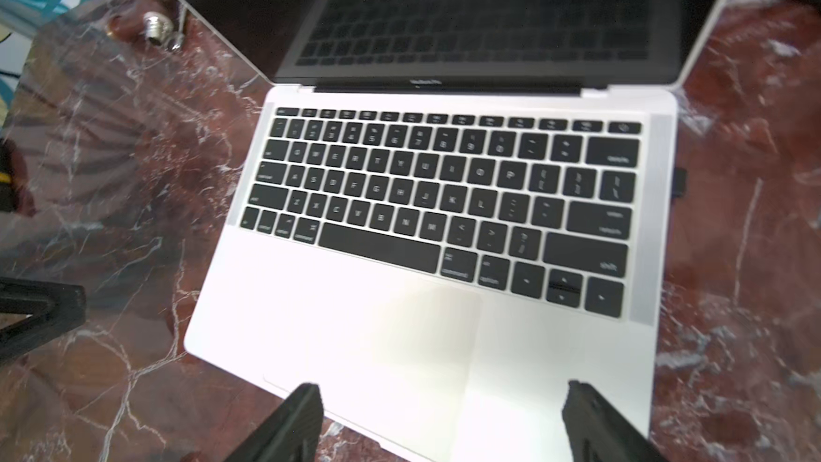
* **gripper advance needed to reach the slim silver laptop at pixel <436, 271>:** 0.098 meters
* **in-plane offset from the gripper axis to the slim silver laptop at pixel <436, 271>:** left by 0.005 meters, down by 0.025 meters
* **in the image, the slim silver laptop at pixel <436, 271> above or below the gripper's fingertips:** above
